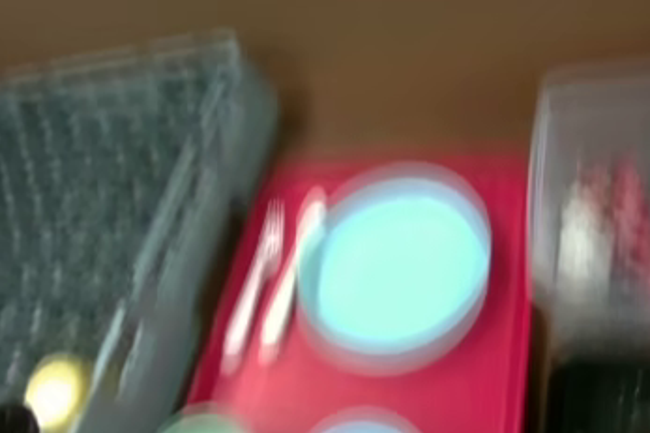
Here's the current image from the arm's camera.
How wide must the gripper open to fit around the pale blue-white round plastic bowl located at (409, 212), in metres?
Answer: I'd put it at 0.184 metres.
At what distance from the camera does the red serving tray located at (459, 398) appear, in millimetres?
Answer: The depth is 486 millimetres.
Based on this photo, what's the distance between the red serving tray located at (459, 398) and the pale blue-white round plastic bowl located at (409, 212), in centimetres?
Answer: About 18.9 centimetres.
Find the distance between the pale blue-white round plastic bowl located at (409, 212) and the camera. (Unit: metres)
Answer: About 0.600 metres from the camera.
